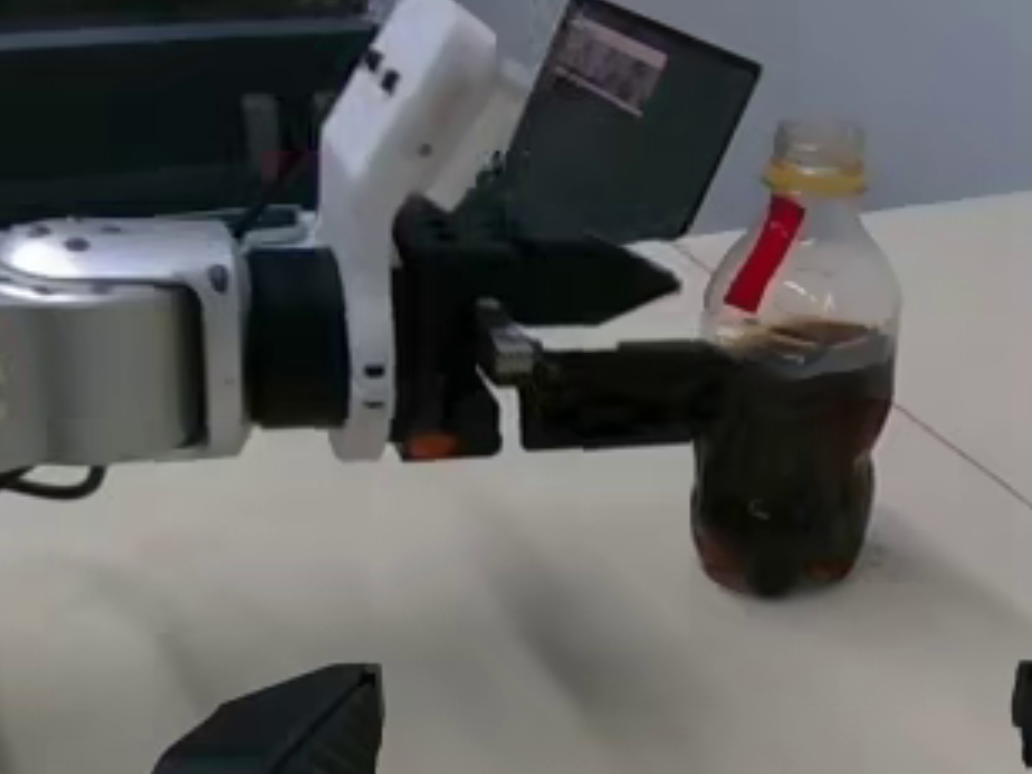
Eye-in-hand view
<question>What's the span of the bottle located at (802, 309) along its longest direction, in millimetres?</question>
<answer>approx. 144 mm</answer>
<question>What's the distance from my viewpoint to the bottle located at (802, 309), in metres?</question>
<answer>approx. 0.385 m</answer>
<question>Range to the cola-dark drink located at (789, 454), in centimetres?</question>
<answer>approx. 39.8 cm</answer>
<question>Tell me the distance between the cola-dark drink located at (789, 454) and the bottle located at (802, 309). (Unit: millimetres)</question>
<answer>approx. 43 mm</answer>
